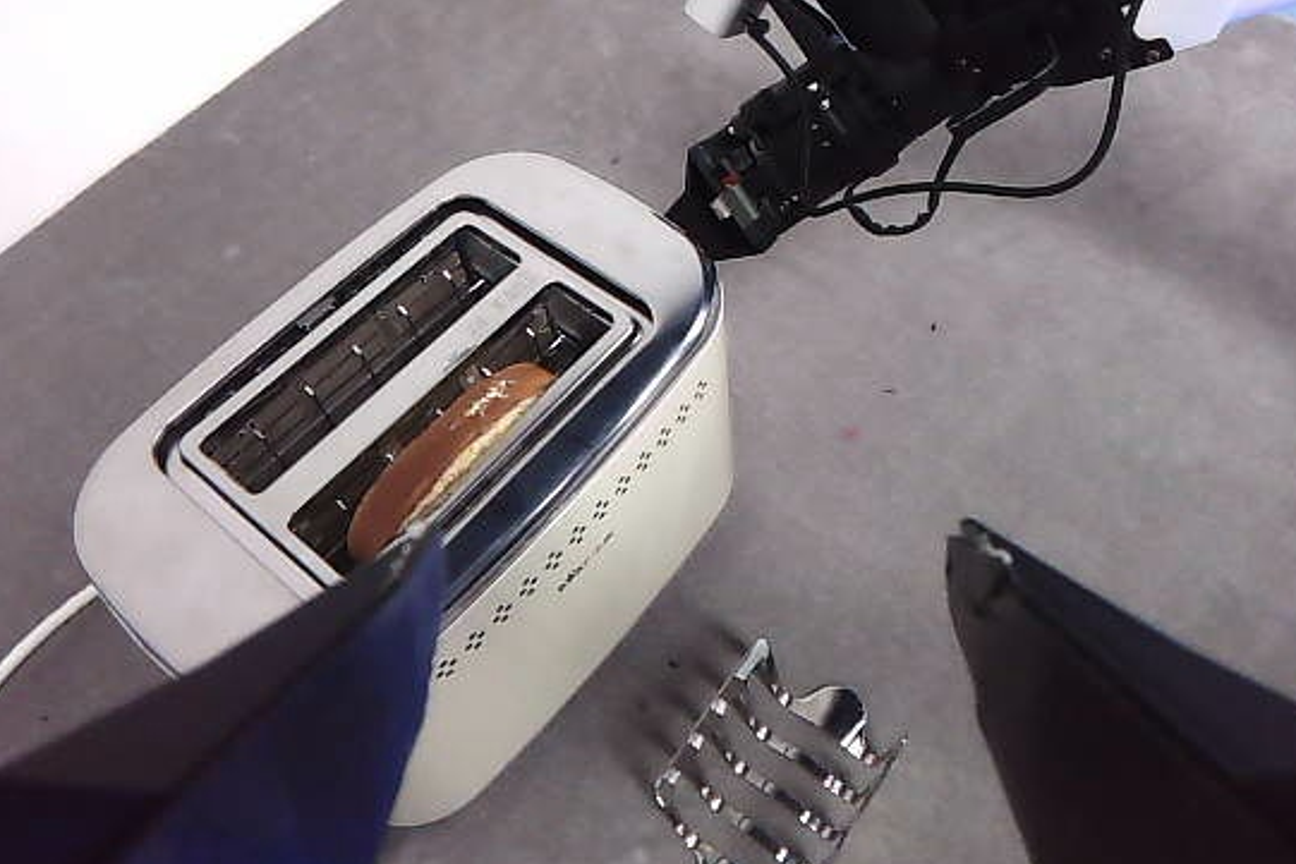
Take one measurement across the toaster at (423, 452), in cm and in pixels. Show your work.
Real size ≈ 21.6 cm
Edge pixels: (272, 307), (619, 641)
Apparent size = sqrt((619 - 272)^2 + (641 - 307)^2) = 482 px
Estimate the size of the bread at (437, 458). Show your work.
Real size ≈ 9.8 cm
Edge pixels: (350, 550), (529, 364)
Apparent size = sqrt((529 - 350)^2 + (550 - 364)^2) = 258 px
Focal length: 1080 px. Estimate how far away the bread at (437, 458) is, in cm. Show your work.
Depth = focal length * real size / apparent size = 1080 * 9.8 / 258 = 41.0 cm
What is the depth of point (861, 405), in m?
0.62
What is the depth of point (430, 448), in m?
0.41
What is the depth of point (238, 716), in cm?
8.6
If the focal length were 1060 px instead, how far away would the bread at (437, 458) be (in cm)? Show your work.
Depth = focal length * real size / apparent size = 1060 * 9.8 / 258 = 40.3 cm
